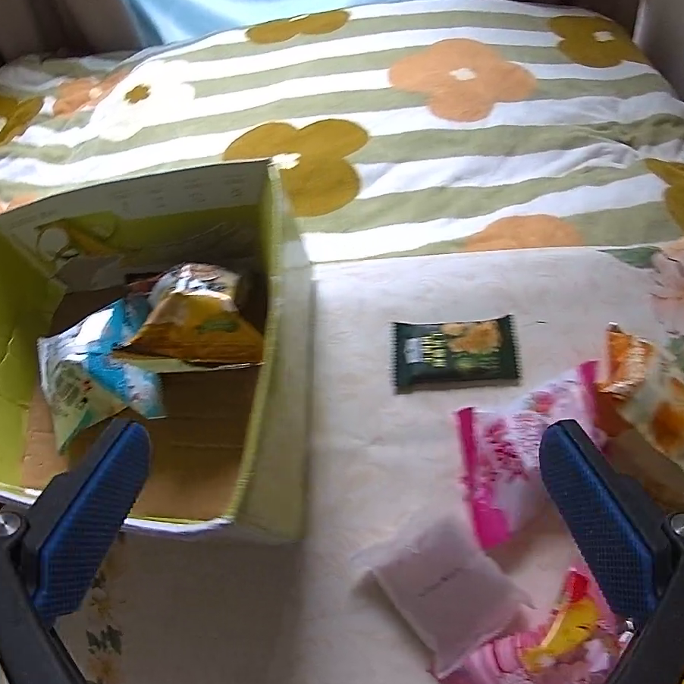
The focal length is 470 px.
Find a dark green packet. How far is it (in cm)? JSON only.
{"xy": [453, 354], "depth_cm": 34.3}
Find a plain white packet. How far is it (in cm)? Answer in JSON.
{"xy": [443, 593], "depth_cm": 23.1}
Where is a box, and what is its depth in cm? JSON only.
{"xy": [280, 382], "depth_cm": 25.3}
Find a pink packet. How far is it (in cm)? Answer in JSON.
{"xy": [508, 465], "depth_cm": 27.4}
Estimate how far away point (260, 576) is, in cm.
28.1
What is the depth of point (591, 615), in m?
0.193
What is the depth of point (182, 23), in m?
1.305
